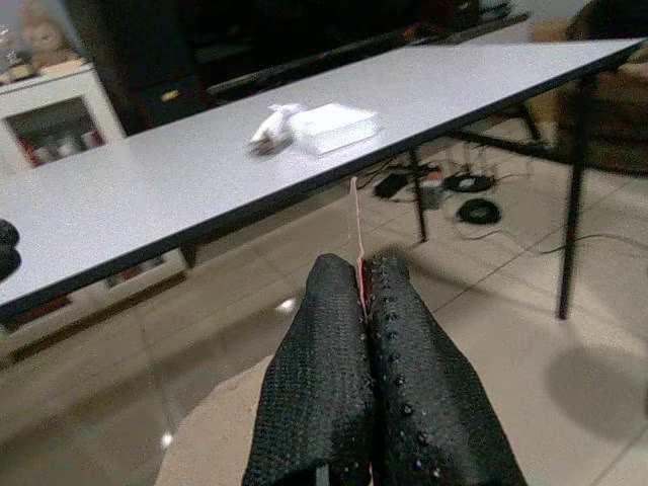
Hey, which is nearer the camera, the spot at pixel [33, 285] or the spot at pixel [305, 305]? the spot at pixel [305, 305]
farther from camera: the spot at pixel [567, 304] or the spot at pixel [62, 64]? the spot at pixel [62, 64]
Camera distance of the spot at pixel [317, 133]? approx. 61.0 cm
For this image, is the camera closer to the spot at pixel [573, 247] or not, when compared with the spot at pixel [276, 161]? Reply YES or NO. NO
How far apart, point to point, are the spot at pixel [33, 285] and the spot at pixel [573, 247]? approx. 110.8 cm
